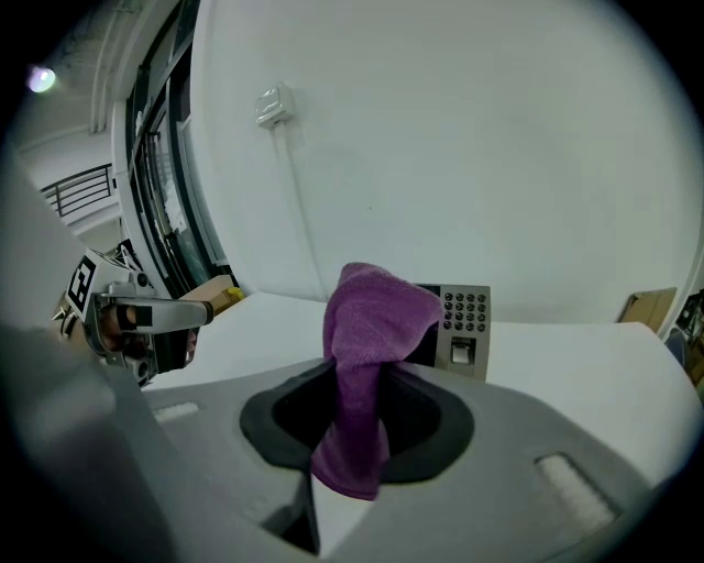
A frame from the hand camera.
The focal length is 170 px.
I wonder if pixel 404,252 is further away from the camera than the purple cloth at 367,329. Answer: Yep
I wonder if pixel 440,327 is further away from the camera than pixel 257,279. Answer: Nope
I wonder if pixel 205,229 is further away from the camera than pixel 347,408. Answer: Yep
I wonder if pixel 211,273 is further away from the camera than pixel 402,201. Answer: Yep
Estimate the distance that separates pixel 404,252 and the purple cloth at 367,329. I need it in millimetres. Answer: 286 millimeters
